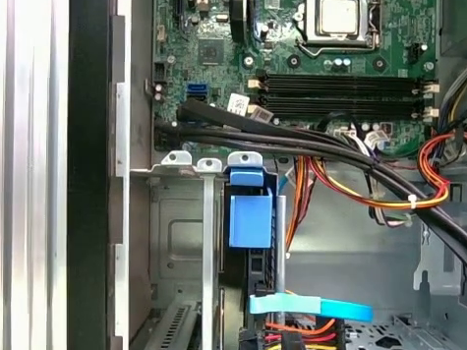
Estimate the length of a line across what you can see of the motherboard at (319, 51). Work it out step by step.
Physical size ≈ 24.3 cm
Edge pixels: (154, 48), (434, 54)
Size in the image = √((434 - 154)² + (54 - 48)²) = 280 px
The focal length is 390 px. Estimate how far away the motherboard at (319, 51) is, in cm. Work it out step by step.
Depth = focal length · physical size / size in the image = 390 · 24.3 / 280 = 33.8 cm
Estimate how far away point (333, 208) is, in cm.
35.4
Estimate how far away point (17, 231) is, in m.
0.35
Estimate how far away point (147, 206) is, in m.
0.33
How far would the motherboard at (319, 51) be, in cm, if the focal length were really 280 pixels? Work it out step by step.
Depth = focal length · physical size / size in the image = 280 · 24.3 / 280 = 24.3 cm
